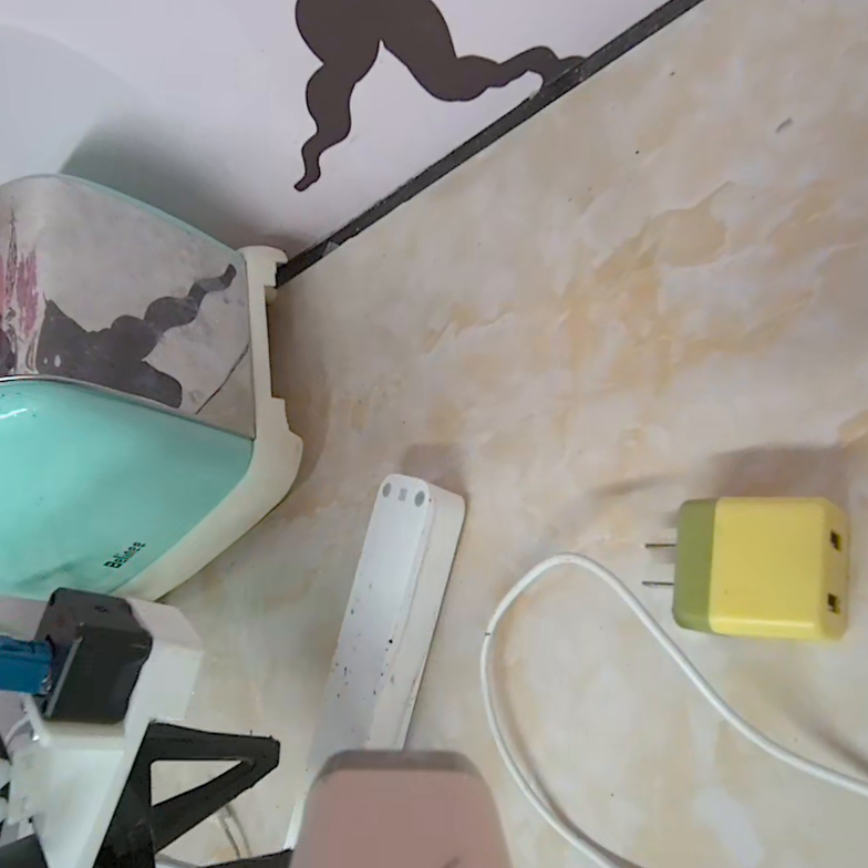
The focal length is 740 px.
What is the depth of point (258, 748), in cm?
35.1
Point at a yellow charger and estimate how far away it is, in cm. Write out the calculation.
Pixel: (763, 549)
Endpoints: (758, 638), (764, 499)
Size in the image = √((764 - 758)² + (638 - 499)²) = 139 px
Real size ≈ 4.1 cm
Distance from the camera = focal length · real size / size in the image = 740 · 4.1 / 139 = 21.8 cm
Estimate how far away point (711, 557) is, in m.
0.25
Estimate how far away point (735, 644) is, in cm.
26.1
